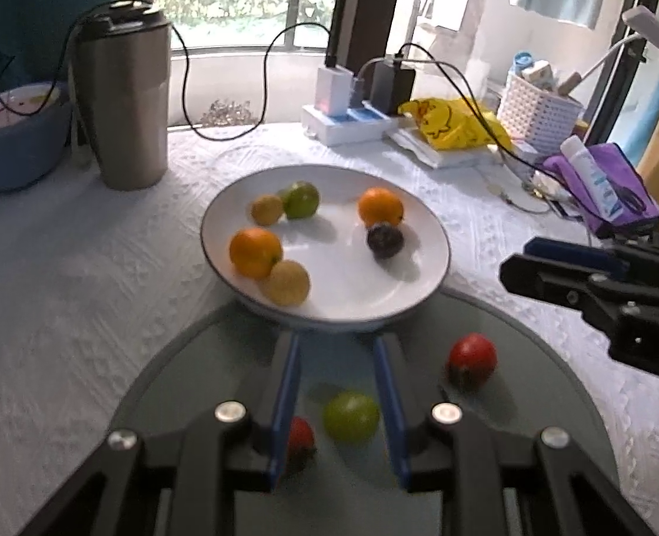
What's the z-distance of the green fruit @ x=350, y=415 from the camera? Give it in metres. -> 0.163m
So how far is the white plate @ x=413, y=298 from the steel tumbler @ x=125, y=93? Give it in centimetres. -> 27.2cm
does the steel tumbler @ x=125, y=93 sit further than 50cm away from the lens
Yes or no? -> no
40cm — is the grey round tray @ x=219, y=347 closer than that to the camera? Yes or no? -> yes
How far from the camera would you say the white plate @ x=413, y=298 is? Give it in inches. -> 8.7in
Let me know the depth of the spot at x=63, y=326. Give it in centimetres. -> 18.9cm
